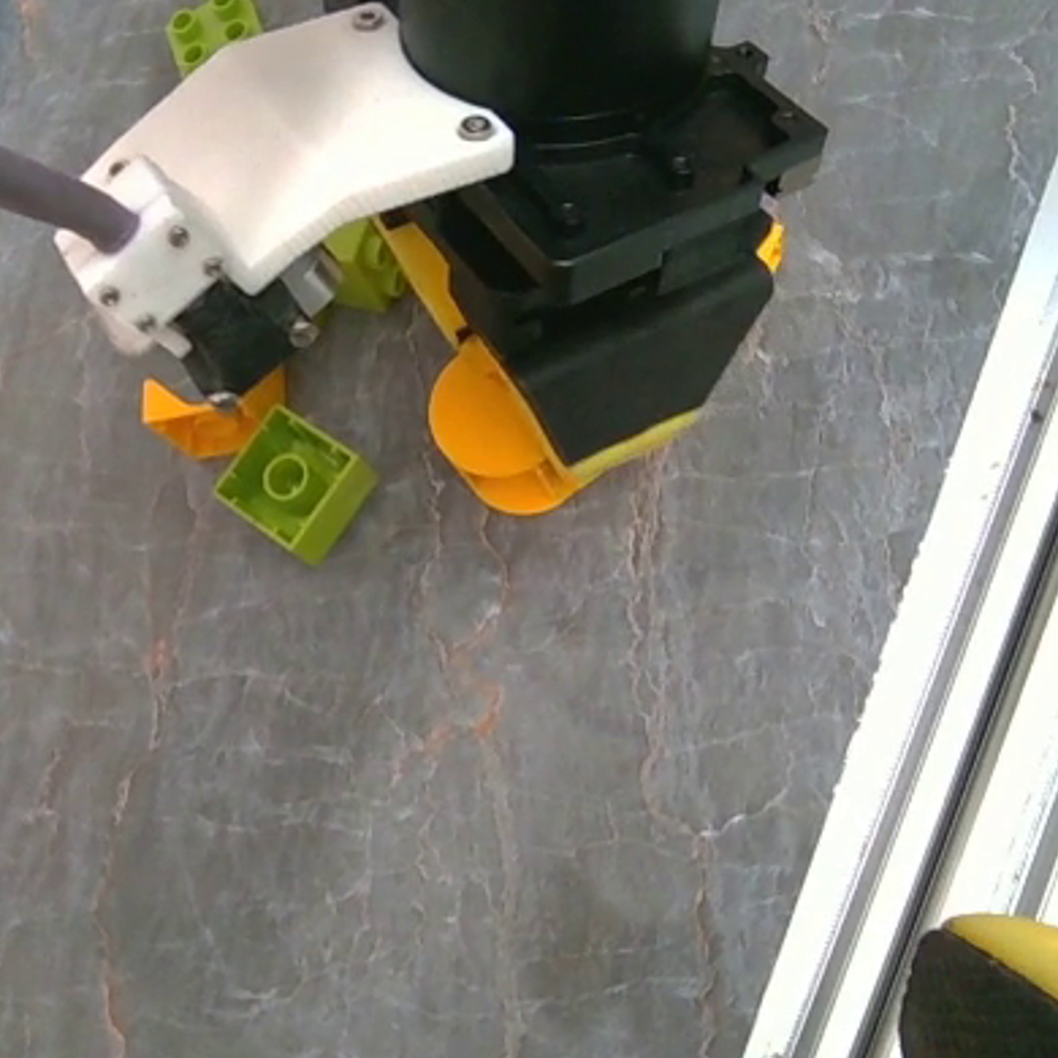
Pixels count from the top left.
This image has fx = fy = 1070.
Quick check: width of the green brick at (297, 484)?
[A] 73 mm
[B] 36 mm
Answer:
[B] 36 mm
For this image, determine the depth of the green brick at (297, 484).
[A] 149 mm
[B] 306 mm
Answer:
[B] 306 mm
